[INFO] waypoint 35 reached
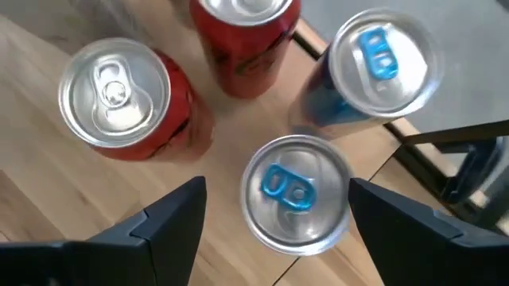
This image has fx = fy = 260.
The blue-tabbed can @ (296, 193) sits 11.6 cm from the camera.
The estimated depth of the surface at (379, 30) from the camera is 11.6 cm.
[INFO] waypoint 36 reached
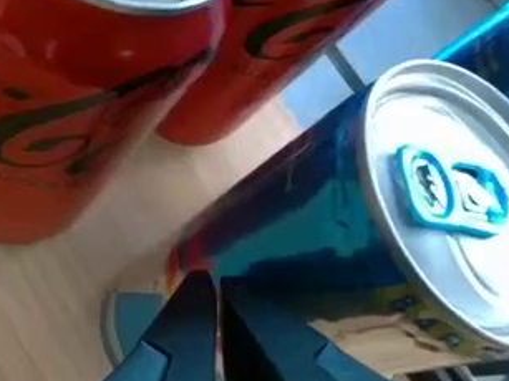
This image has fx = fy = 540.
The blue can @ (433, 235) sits 8.9 cm from the camera.
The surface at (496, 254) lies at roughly 9.6 cm from the camera.
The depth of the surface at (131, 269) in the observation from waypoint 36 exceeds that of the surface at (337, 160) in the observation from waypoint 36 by 11.1 cm.
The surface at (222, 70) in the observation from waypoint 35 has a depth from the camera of 18.4 cm.
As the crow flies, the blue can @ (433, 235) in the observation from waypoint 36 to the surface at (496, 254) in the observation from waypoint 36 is 1.4 cm.
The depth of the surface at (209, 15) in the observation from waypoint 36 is 10.2 cm.
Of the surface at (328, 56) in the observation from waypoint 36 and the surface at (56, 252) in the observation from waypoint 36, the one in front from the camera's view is the surface at (56, 252) in the observation from waypoint 36.
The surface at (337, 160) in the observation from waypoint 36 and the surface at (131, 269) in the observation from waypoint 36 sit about 13.2 cm from each other.
